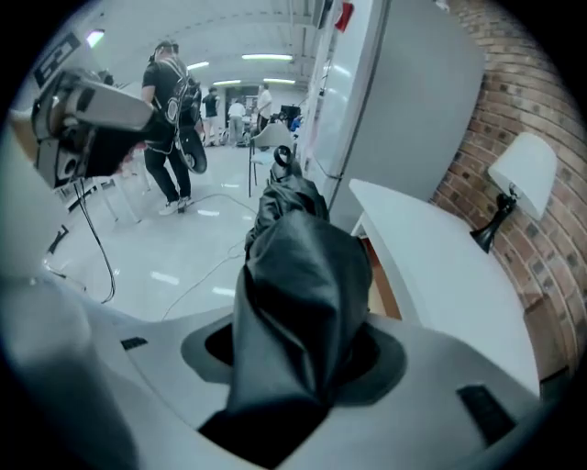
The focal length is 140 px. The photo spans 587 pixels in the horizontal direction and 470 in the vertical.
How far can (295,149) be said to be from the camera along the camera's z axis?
1433 millimetres

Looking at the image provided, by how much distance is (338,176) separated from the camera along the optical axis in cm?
45.3

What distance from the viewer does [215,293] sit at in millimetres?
762

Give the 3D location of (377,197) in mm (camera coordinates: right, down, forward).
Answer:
(167, -77, 252)

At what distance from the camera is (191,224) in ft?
3.665

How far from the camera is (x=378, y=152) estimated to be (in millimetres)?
385

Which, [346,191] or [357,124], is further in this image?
[346,191]

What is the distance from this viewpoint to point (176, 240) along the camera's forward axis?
3.167 ft

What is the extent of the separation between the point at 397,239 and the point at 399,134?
0.425m

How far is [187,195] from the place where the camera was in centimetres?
125.9

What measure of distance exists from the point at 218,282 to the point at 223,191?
4.015ft

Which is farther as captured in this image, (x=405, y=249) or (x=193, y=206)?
(x=193, y=206)

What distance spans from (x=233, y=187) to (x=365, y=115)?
173.8 cm

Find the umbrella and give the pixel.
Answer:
(298, 267)

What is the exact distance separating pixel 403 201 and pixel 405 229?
125 mm

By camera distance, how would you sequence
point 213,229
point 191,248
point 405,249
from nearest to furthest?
point 405,249, point 191,248, point 213,229

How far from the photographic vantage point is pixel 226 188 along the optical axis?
164.0cm

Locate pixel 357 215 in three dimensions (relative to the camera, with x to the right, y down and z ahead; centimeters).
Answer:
(27.4, -9.0, 57.5)
